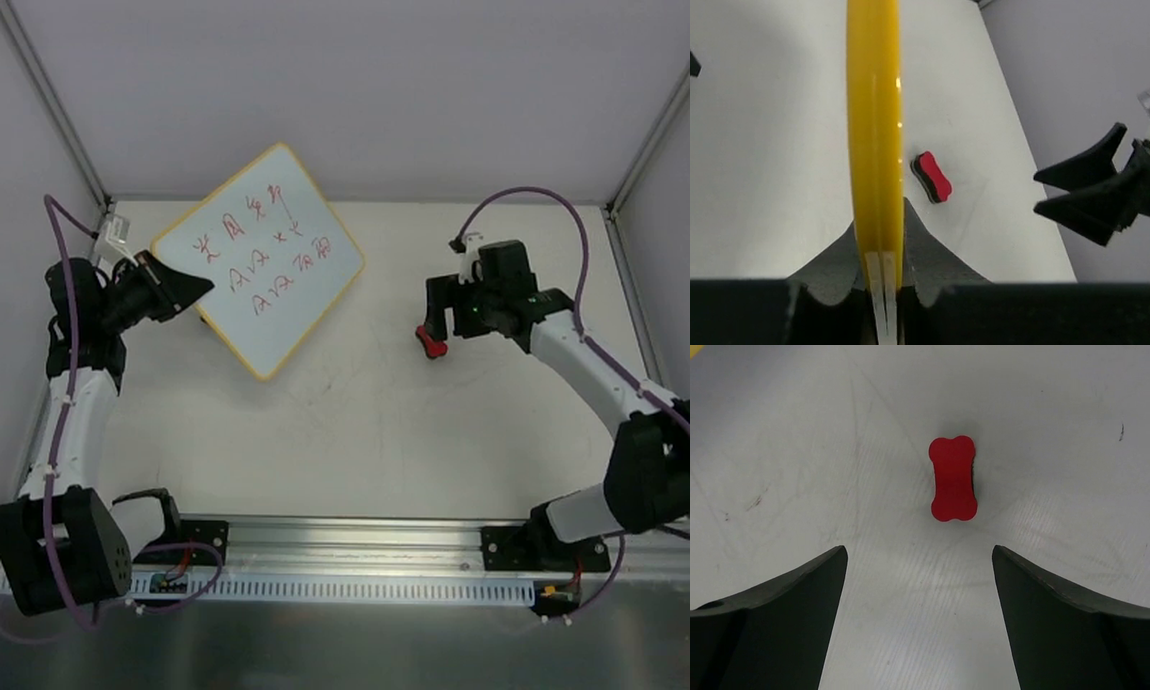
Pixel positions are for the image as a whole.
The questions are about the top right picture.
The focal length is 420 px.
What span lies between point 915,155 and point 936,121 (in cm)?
9.8

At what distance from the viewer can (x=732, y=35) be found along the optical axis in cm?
42.1

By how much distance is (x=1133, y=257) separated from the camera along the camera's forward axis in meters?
0.903

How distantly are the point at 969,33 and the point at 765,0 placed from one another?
51.8 cm

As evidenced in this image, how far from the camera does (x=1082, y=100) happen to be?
920mm

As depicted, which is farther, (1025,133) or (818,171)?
(1025,133)

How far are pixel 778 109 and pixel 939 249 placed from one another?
389 millimetres

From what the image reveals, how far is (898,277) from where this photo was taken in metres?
0.082

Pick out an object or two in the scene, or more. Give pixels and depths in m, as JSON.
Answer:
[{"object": "yellow-framed whiteboard", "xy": [875, 54], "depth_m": 0.058}]

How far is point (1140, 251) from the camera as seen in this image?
0.894 metres

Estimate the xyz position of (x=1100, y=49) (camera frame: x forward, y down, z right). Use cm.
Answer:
(88.9, -25.8, 37.7)

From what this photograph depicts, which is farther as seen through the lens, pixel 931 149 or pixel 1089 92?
pixel 1089 92

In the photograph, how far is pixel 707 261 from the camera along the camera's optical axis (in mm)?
341

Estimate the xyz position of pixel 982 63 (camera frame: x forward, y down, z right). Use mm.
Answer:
(899, -234, 134)

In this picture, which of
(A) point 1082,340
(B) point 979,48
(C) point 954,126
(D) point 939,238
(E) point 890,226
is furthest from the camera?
(B) point 979,48

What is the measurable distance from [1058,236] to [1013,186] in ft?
0.637

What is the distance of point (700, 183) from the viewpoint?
0.354 meters

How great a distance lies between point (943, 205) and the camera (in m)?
0.630
